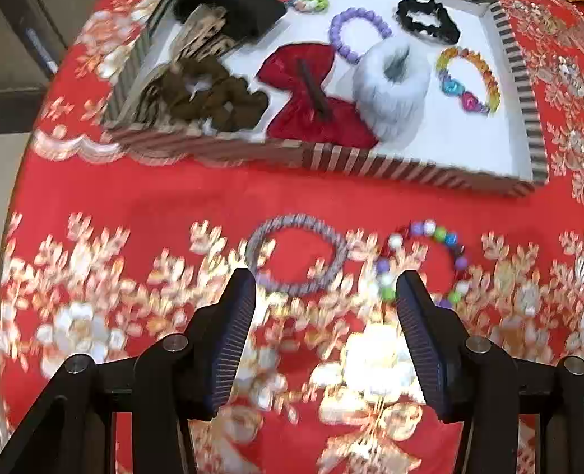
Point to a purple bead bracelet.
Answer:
(360,24)

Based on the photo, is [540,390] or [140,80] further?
[140,80]

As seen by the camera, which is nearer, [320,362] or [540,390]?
[540,390]

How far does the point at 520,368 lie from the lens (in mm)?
69

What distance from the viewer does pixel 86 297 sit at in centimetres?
21.5

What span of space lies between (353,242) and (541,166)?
15.7 centimetres

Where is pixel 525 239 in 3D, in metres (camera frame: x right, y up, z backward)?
(0.185, -0.007, -0.231)

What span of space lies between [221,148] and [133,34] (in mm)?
184

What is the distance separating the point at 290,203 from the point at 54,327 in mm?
202

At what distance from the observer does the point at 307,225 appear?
0.741 ft

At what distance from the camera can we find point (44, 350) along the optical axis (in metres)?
0.20

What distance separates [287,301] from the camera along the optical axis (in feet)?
0.72

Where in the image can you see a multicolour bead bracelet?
(426, 259)

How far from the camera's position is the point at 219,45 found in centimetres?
24.8

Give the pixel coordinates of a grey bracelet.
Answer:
(297, 253)

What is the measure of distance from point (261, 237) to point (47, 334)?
18.4 cm

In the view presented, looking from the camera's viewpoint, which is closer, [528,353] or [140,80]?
[528,353]

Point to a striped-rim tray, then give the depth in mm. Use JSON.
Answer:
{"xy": [417, 169], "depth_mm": 210}

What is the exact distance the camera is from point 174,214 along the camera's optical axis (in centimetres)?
23.1

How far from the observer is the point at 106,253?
0.22m

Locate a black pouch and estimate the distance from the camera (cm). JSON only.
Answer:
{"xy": [231, 1], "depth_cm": 23.5}

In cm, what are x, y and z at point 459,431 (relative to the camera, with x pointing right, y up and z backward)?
(11.3, -14.2, -19.5)
